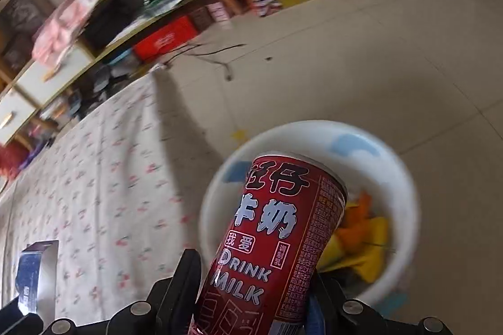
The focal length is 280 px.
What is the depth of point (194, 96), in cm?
86.8
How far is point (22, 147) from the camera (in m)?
1.280
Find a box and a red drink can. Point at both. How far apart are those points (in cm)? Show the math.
Box: at (173, 35), depth ≈ 106.0 cm
Red drink can: at (248, 318), depth ≈ 8.3 cm
Gap in the image plane ≈ 77.9 cm
Depth gap = 106.0 − 8.3 = 97.7 cm
Straight-line distance = √(gap in the image plane² + depth gap²) = √(77.9² + 97.7²) = 125.0 cm
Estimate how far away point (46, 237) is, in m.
0.328
